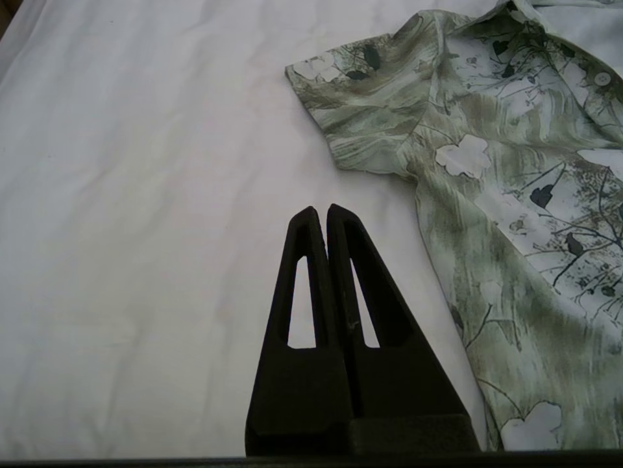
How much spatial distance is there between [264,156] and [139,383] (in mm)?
205

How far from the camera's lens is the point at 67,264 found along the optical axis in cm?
29.5

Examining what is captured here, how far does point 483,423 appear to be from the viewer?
27.9 cm

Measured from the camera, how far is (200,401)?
0.260m

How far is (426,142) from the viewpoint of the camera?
359 mm

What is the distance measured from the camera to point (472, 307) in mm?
301

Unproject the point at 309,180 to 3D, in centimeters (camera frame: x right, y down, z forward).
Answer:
(-0.3, -4.5, 35.8)

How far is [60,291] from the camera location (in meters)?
0.284

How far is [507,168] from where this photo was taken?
0.351 m

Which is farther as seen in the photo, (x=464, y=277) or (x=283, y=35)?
(x=283, y=35)

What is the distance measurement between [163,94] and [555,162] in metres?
0.348

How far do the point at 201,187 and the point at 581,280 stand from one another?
29.2cm

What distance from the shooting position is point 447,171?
347 mm

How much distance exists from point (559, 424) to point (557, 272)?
0.333 ft

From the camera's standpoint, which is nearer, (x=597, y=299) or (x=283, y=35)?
(x=597, y=299)

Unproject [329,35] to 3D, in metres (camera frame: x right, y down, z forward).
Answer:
(0.019, -0.220, 0.471)

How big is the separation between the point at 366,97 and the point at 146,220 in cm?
23.8

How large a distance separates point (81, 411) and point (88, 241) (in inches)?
4.76

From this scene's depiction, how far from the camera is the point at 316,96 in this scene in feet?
1.351

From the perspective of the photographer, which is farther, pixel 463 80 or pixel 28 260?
pixel 463 80

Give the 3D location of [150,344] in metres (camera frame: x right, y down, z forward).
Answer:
(-0.107, 0.073, 0.273)
